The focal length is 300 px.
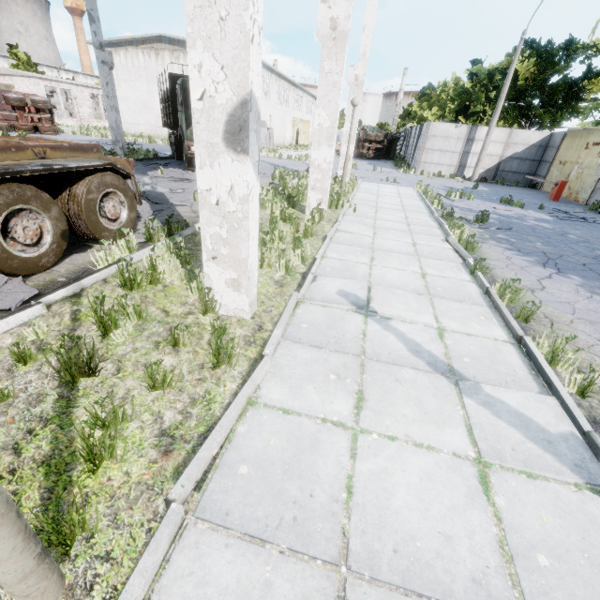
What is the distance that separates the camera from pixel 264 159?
23.8m

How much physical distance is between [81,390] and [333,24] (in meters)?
8.83

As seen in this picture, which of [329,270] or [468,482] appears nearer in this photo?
[468,482]

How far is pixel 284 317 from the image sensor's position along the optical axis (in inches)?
149

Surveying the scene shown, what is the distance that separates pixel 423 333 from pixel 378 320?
0.61 m

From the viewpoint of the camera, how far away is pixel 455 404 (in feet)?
9.69

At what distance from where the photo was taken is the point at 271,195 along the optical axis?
33.9 feet

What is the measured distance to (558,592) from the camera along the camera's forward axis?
1750 mm

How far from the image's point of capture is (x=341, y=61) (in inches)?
286

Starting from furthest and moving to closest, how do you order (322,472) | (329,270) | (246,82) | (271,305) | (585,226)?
(585,226) → (329,270) → (271,305) → (246,82) → (322,472)

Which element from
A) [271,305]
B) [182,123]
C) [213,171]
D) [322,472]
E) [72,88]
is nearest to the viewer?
[322,472]

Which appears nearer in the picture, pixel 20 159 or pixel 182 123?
pixel 20 159

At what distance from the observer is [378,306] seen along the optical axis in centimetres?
445

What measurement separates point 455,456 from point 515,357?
1961 millimetres

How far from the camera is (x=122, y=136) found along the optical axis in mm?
16812

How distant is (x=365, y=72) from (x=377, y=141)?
26.9 metres

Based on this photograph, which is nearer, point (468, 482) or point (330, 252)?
point (468, 482)

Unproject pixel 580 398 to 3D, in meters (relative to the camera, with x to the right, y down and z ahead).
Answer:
(2.98, 1.05, 3.18)

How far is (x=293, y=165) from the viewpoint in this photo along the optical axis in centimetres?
2195

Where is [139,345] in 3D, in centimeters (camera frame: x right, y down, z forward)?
(-177, 50, 330)

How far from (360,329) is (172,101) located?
13.7 meters

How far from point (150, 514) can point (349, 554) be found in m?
1.27

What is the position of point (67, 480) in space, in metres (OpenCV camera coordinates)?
(-1.58, 1.23, 2.04)
